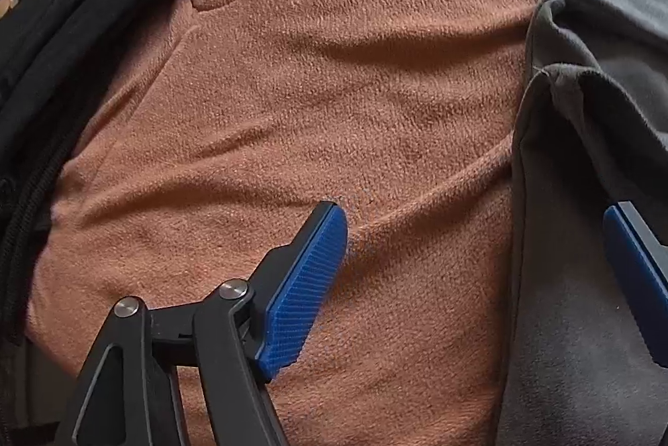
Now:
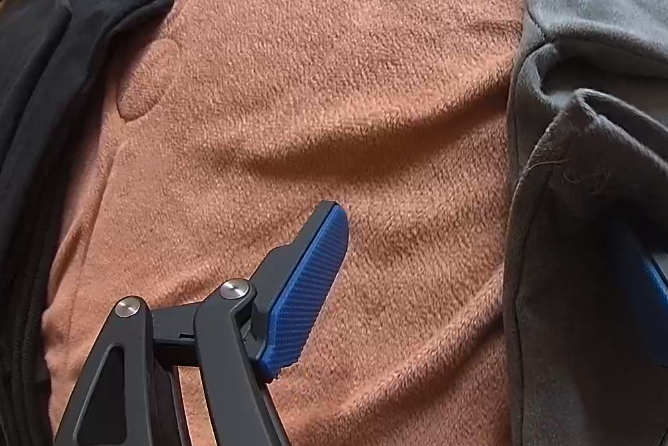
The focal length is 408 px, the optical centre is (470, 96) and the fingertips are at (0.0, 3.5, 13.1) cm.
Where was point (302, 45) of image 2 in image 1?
out of view
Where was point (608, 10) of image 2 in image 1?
out of view
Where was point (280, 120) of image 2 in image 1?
[354, 22]
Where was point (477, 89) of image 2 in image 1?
[506, 22]
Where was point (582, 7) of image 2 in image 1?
out of view
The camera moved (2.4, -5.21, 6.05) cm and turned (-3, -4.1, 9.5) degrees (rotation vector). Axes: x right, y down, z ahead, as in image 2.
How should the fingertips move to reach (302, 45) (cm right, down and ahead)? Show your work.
Same point in image 1: out of view, so can't triangulate
Depth ≈ 17.6 cm
Right of the camera ≈ -7.7 cm
Down from the camera ≈ -2.4 cm
Offset = (right, down, depth) - fingertips = (-7.7, -2.4, 17.6) - (0.0, 3.5, 13.1) = (-7.7, -5.9, 4.5) cm
Would the fingertips close on that exact spot? no
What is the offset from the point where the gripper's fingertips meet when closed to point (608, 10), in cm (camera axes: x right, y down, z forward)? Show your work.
Same point in image 1: out of view, so can't triangulate
Depth ≈ 15.7 cm
Right of the camera ≈ 5.6 cm
Down from the camera ≈ -3.5 cm
Offset = (right, down, depth) - fingertips = (5.6, -3.5, 15.7) - (0.0, 3.5, 13.1) = (5.6, -7.0, 2.6) cm
Would the fingertips close on that exact spot? no
